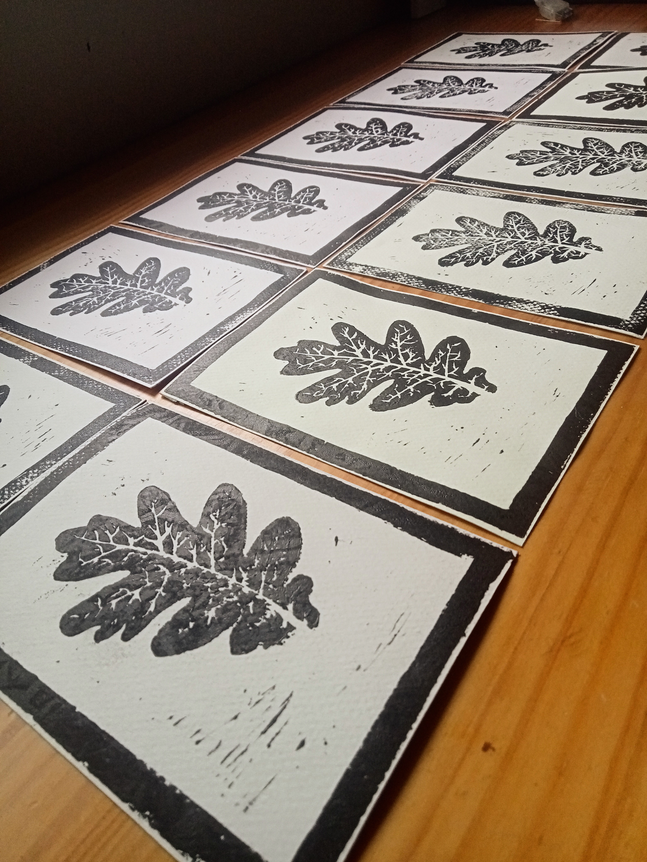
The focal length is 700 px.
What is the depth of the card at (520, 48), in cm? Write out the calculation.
Edges: (408, 61), (609, 32)
Actual size ≈ 24.5 cm
Apparent size = √((609 - 408)² + (61 - 32)²) = 203 px
Distance = focal length × actual size / apparent size = 700 × 24.5 / 203 = 84.5 cm
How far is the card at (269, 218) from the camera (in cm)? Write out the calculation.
Edges: (125, 220), (413, 185)
Actual size ≈ 23.8 cm
Apparent size = √((413 - 125)² + (220 - 185)²) = 290 px
Distance = focal length × actual size / apparent size = 700 × 23.8 / 290 = 57.4 cm
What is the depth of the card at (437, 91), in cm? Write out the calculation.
Edges: (341, 102), (560, 72)
Actual size ≈ 23.6 cm
Apparent size = √((560 - 341)² + (102 - 72)²) = 221 px
Distance = focal length × actual size / apparent size = 700 × 23.6 / 221 = 74.8 cm
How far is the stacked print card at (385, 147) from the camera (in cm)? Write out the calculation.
Edges: (246, 153), (494, 122)
Actual size ≈ 23.6 cm
Apparent size = √((494 - 246)² + (153 - 122)²) = 250 px
Distance = focal length × actual size / apparent size = 700 × 23.6 / 250 = 66.1 cm
